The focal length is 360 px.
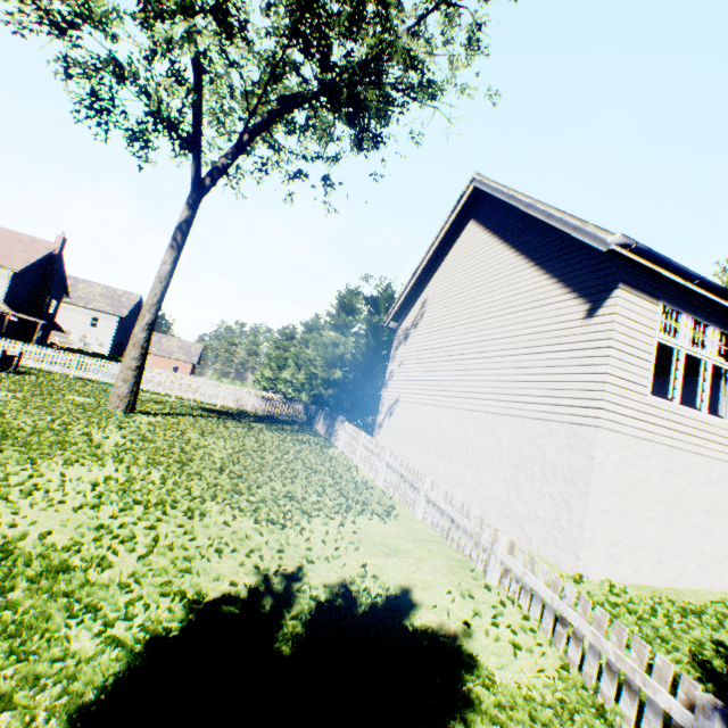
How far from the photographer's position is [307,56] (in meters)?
14.8

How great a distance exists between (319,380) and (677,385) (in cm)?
2857

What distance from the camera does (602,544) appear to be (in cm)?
653

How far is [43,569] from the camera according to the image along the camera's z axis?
11.1 ft

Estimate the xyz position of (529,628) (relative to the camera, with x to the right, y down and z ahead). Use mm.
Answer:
(1916, 3062, 4215)

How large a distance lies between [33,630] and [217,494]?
348cm

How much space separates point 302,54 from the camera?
596 inches

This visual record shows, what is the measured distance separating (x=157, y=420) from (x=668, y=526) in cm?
1391

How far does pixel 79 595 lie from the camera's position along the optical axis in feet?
10.6

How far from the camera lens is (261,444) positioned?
12406 mm

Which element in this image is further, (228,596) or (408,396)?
(408,396)

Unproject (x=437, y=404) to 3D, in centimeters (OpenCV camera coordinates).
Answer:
(237, 131, 1178)

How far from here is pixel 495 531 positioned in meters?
5.46

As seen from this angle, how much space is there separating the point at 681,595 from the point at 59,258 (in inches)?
1968

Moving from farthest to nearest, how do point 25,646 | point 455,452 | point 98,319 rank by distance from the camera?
1. point 98,319
2. point 455,452
3. point 25,646

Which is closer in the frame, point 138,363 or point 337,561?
point 337,561

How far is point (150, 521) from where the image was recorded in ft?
16.0

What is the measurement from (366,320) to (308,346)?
17.7 meters

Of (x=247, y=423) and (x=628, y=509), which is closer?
(x=628, y=509)

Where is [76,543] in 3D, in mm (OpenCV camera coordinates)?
(-3105, 1937, 3936)

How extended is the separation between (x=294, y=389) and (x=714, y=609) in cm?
3583

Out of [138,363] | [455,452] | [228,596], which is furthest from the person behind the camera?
[138,363]

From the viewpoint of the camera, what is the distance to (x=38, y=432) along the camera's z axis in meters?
7.41
